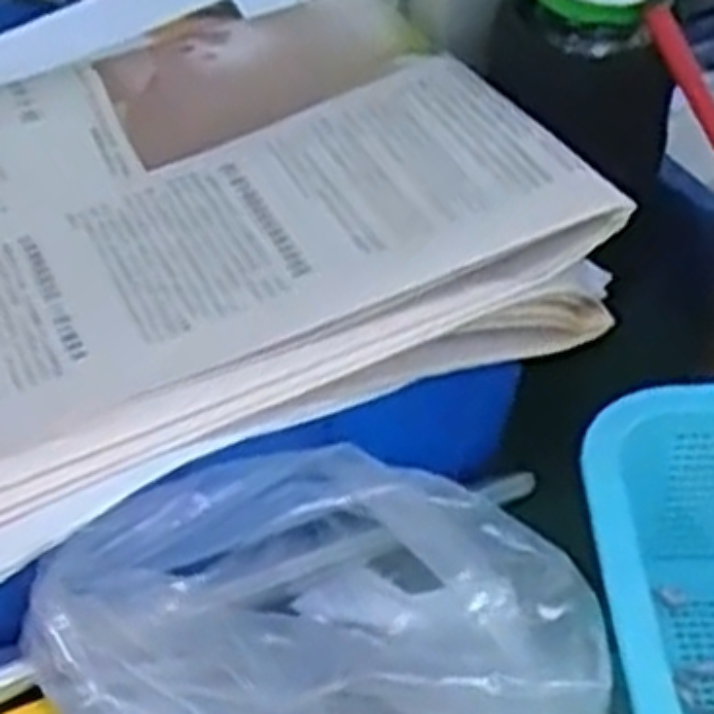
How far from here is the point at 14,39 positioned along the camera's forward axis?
22.06 inches

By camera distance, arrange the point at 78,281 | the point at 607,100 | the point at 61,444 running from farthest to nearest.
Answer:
the point at 607,100 > the point at 78,281 > the point at 61,444

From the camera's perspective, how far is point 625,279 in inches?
23.78

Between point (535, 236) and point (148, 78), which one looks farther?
point (148, 78)

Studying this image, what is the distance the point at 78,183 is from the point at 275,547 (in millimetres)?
148

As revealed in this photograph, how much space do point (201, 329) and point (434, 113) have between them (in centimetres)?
11.7

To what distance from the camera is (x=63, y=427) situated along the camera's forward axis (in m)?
0.402

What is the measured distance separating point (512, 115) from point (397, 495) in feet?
0.445

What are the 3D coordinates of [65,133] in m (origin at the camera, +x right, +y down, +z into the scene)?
(-0.109, -0.083, 0.503)

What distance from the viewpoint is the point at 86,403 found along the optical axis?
0.408 meters

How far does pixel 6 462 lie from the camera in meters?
0.394

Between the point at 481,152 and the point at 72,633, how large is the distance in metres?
0.203

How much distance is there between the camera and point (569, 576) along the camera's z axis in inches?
16.96

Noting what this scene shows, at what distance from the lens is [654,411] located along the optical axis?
0.473 metres

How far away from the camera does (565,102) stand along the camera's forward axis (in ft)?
1.695

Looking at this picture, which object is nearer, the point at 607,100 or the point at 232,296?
the point at 232,296

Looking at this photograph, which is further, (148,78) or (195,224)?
(148,78)

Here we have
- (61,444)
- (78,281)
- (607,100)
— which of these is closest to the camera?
(61,444)

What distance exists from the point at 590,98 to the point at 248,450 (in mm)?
189

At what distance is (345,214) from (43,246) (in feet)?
0.359

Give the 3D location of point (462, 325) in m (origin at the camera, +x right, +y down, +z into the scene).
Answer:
(0.033, -0.010, 0.437)

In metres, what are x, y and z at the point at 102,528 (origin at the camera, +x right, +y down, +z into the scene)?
(-0.081, 0.054, 0.425)

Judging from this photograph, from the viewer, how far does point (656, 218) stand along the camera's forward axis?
590 mm
